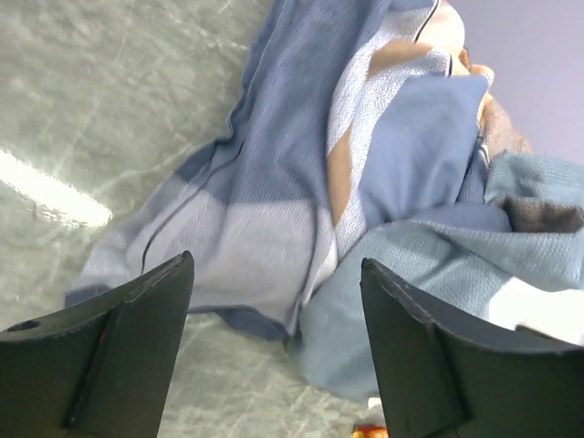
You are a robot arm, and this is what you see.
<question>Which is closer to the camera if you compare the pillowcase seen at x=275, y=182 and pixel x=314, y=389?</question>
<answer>For the pillowcase seen at x=275, y=182 versus pixel x=314, y=389, closer to the camera is the pillowcase seen at x=275, y=182.</answer>
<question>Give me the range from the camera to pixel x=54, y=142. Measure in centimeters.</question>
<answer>Looking through the camera, pixel x=54, y=142 is about 30.5 centimeters away.</answer>
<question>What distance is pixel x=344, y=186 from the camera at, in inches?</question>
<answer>The distance from the camera to pixel x=344, y=186 is 8.8 inches.</answer>
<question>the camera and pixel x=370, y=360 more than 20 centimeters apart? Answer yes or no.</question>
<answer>Yes</answer>
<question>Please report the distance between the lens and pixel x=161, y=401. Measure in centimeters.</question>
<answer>The range from the camera to pixel x=161, y=401 is 11.8 centimeters.</answer>
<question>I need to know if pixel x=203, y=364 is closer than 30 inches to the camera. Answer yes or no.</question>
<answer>Yes</answer>
